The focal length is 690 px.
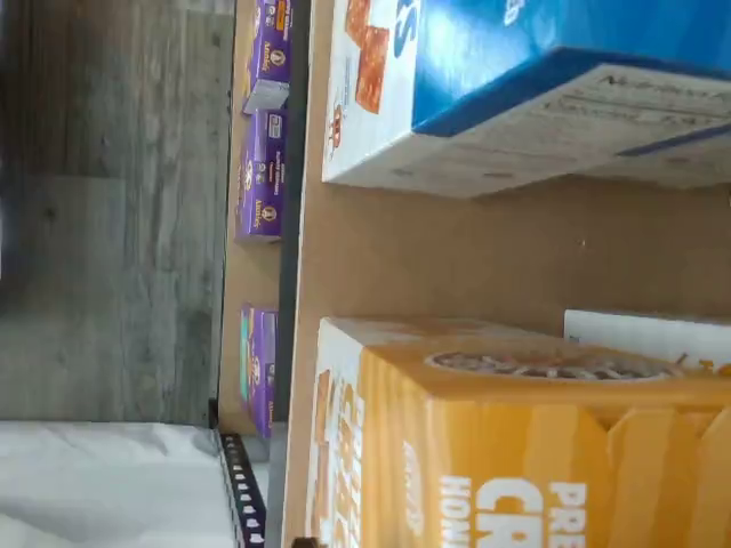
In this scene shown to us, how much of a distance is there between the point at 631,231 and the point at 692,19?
0.259 metres

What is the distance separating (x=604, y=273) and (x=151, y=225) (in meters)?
0.777

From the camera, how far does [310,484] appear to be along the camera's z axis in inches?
12.17

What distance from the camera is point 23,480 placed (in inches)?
36.04

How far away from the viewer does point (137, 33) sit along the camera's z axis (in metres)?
0.982

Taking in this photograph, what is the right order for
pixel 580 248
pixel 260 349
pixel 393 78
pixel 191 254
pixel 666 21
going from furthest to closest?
1. pixel 191 254
2. pixel 260 349
3. pixel 580 248
4. pixel 393 78
5. pixel 666 21

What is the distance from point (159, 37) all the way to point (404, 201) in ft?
2.621

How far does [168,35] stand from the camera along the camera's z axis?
0.992 m

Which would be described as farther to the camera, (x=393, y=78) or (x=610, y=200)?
(x=610, y=200)

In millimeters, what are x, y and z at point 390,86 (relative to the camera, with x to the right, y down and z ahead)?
(5, -62, 214)

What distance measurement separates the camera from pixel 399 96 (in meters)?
0.205

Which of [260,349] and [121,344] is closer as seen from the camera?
[260,349]

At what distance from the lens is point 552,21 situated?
119mm

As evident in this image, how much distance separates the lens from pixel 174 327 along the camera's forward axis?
1005 millimetres

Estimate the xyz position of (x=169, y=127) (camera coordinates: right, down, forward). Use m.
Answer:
(-0.296, -0.229, 0.996)

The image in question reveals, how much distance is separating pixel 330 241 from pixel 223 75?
0.776 metres

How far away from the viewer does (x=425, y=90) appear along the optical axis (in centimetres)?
18.2

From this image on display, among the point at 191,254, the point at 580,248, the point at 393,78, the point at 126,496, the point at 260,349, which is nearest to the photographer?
the point at 393,78

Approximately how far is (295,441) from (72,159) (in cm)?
78.8

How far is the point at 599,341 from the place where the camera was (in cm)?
32.2

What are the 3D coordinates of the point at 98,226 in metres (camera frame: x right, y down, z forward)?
(-0.389, -0.084, 0.974)

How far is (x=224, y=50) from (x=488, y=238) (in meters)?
0.794

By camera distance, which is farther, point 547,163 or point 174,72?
point 174,72
